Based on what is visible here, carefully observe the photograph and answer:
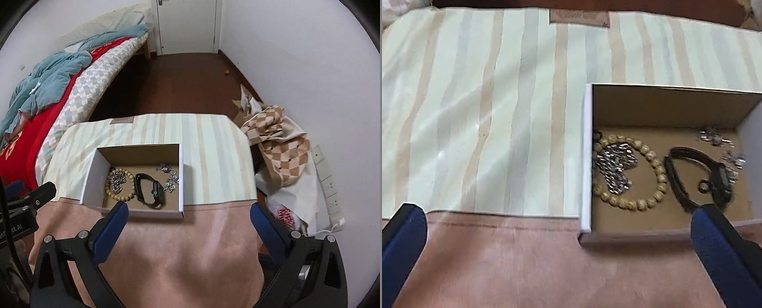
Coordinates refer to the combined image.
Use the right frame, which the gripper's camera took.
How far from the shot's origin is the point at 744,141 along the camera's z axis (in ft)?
1.018

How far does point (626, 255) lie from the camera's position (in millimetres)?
277

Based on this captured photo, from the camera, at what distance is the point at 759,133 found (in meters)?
0.281

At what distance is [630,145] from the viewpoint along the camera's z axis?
310mm

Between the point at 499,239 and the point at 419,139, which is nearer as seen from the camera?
the point at 499,239

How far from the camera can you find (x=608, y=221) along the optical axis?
11.29 inches

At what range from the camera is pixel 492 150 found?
29.7cm

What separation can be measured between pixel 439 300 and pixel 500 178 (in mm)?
126

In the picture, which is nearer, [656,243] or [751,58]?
[656,243]

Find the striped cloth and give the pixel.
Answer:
(501, 96)

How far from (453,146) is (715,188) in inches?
9.93

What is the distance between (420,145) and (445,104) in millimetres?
51

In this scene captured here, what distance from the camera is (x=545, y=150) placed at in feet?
1.008

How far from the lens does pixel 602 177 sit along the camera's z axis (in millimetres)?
301

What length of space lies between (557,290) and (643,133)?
17.1 cm

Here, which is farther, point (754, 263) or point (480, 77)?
point (480, 77)

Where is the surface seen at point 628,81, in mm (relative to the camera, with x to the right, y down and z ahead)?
(62, -78, 345)

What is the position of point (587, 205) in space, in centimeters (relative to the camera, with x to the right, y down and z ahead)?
(1.1, 3.5, 22.2)
